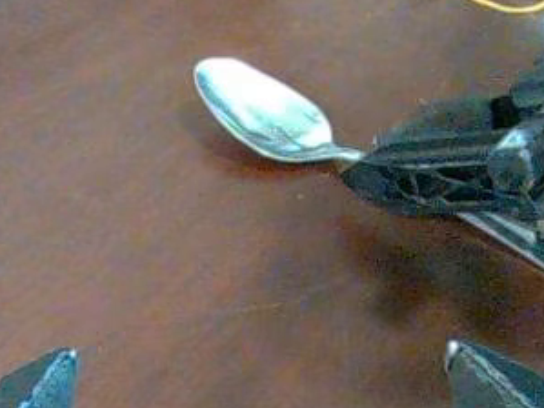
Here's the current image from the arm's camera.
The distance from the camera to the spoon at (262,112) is thirty-two centimetres.
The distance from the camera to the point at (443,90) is thirty-four centimetres.
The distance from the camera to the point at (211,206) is twenty-eight centimetres.
